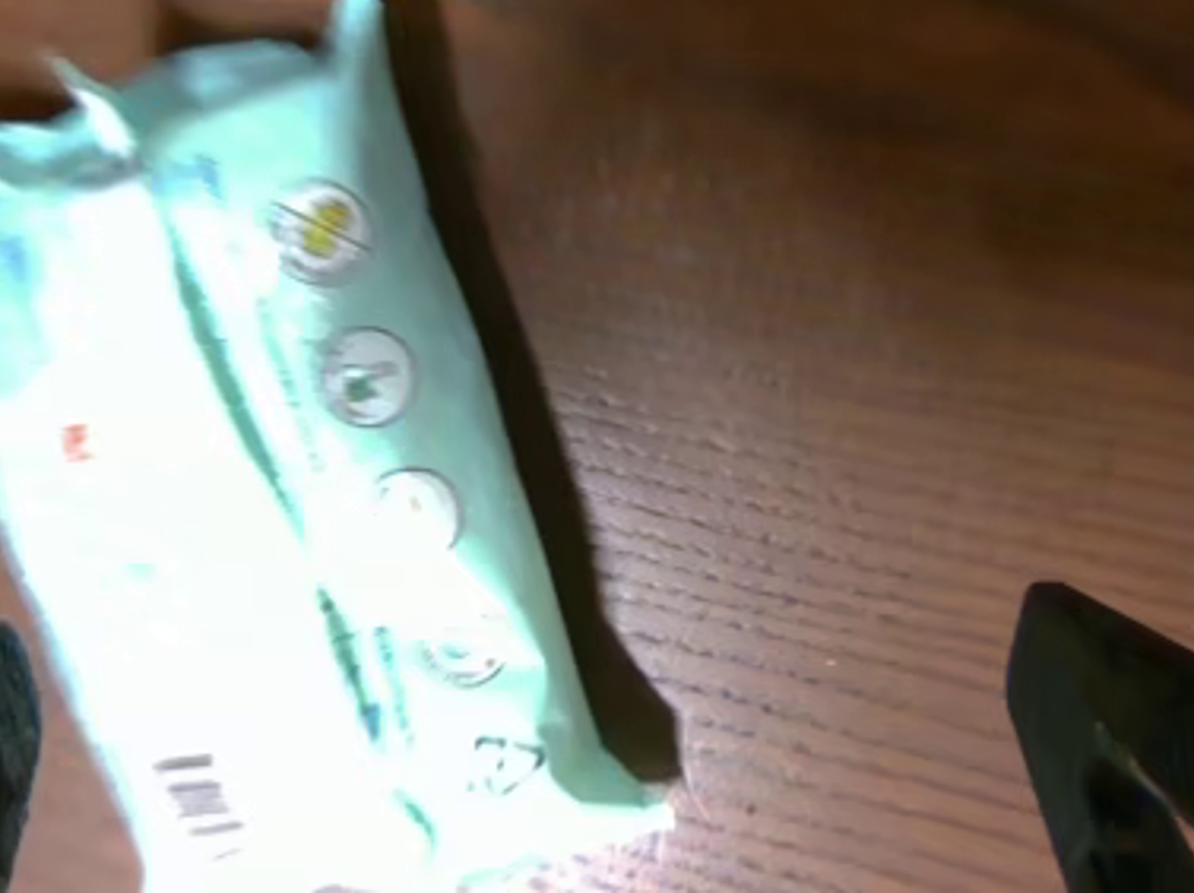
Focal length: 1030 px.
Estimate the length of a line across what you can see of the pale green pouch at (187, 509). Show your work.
Actual span ≈ 7.1 cm
Edge pixels: (18, 570), (492, 400)
Span in pixels = √((492 − 18)² + (570 − 400)²) = 504 px
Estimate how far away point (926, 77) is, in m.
0.133
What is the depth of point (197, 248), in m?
0.128
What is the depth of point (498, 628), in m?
0.134
